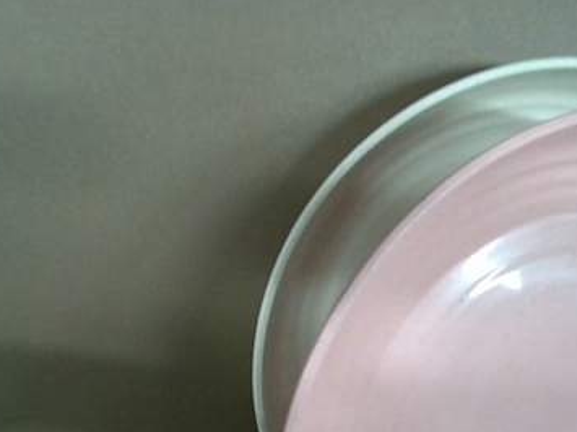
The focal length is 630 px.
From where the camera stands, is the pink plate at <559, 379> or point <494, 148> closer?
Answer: point <494, 148>
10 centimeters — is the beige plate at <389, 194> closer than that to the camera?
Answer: no
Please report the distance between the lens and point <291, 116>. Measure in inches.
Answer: ~8.1 inches
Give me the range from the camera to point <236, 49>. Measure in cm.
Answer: ~20.0 centimeters
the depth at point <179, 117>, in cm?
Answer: ~20.1 centimeters
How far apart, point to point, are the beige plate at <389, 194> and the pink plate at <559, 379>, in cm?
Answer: ~7.9 centimeters
